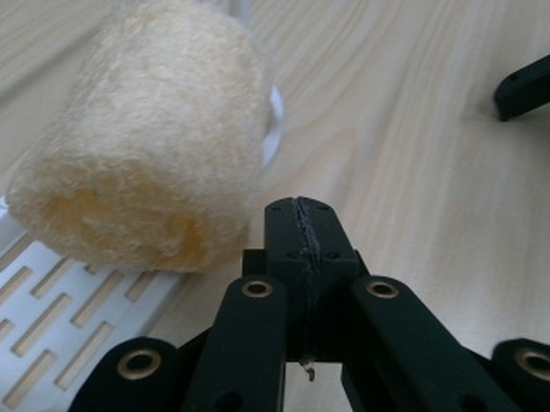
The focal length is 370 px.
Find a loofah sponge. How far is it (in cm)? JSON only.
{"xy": [133, 191], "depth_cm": 8.8}
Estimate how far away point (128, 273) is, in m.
0.131
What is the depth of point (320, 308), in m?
0.079
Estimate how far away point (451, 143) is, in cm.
18.2
